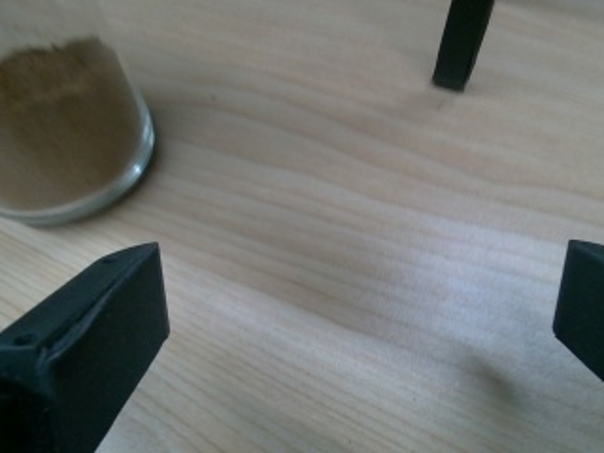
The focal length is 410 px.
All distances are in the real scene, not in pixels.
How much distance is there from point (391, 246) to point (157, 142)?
12.5 centimetres

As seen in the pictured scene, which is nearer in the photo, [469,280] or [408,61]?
[469,280]

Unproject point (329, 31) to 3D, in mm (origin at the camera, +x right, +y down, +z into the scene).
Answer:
(17, -122, 255)

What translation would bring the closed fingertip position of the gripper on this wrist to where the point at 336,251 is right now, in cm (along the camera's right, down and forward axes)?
(0.1, 0.4, 6.4)

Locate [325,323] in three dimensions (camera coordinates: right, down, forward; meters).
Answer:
(0.009, 0.038, 0.159)

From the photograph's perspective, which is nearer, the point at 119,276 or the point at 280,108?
the point at 119,276

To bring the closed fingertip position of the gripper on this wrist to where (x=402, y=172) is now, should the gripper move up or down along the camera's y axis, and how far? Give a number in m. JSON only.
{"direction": "up", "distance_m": 0.032}

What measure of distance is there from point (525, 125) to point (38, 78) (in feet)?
0.71

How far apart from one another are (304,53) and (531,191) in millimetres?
146

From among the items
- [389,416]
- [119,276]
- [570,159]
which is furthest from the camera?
[570,159]

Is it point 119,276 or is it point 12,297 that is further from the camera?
point 12,297

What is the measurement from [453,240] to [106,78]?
6.11 inches

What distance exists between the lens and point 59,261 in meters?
0.17

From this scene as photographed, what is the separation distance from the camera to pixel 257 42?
0.25 m

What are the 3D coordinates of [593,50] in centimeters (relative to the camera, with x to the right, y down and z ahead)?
(17.6, -10.7, 23.8)

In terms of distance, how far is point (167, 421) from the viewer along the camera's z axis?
0.14 metres

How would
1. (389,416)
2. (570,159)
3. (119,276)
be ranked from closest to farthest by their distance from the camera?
(119,276)
(389,416)
(570,159)

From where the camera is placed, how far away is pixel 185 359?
0.504ft

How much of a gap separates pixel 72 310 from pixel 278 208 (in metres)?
0.13

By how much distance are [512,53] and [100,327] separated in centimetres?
26.0

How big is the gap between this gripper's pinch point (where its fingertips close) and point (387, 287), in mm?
63

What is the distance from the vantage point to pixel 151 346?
8.8cm

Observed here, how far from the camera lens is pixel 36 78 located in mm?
136

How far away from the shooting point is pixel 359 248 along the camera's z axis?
176mm

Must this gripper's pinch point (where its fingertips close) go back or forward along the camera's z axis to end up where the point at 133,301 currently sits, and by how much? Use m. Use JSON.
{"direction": "back", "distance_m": 0.033}

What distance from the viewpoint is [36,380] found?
5.8 cm

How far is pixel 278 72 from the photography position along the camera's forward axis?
0.23m
